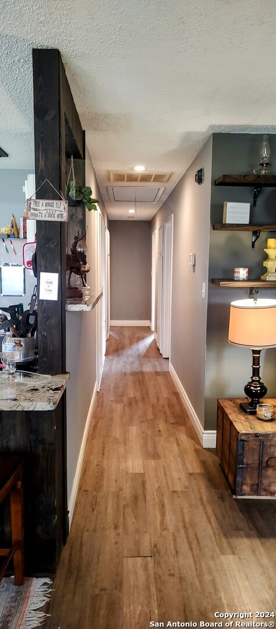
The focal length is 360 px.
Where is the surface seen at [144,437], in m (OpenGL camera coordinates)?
(0.05, -0.99, -2.91)

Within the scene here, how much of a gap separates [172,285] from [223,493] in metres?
2.65

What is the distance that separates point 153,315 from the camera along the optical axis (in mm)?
6781

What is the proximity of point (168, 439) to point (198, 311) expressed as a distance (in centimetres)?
105

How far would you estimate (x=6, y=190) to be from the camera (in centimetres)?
339

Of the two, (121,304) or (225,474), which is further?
(121,304)

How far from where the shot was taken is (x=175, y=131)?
8.13ft

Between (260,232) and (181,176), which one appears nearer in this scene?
(260,232)

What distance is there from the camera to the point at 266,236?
257 centimetres

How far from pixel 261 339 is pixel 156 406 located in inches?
66.2

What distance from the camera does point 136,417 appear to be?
3.30m

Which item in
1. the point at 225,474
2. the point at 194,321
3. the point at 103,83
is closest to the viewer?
the point at 103,83

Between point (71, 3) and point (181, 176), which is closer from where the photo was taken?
point (71, 3)

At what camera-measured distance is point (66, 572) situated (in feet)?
5.35

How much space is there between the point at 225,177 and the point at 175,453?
196cm

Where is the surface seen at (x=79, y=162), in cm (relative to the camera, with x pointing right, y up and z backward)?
(-40, 102, -243)

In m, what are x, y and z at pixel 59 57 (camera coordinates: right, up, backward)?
(-0.34, 1.10, -1.54)

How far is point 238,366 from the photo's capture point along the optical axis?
269 centimetres

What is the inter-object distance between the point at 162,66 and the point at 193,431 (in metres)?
2.54

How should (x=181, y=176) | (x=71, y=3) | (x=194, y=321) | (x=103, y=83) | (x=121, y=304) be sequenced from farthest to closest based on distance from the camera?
(x=121, y=304) → (x=181, y=176) → (x=194, y=321) → (x=103, y=83) → (x=71, y=3)

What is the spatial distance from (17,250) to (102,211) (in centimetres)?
188

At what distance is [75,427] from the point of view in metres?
2.25

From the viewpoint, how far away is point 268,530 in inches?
75.5
